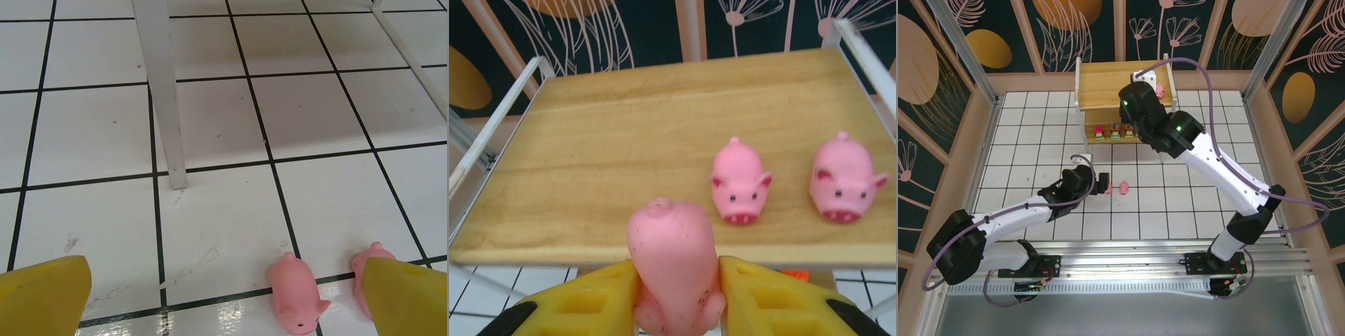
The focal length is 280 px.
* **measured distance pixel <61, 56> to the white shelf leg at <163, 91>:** 21.5 centimetres
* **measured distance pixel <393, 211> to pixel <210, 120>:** 17.6 centimetres
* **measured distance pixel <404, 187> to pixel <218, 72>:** 20.5 centimetres
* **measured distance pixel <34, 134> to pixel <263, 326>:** 23.6 centimetres
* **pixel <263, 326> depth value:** 18.2 centimetres
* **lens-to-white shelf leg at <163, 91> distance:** 12.7 centimetres
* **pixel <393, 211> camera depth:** 22.9 centimetres
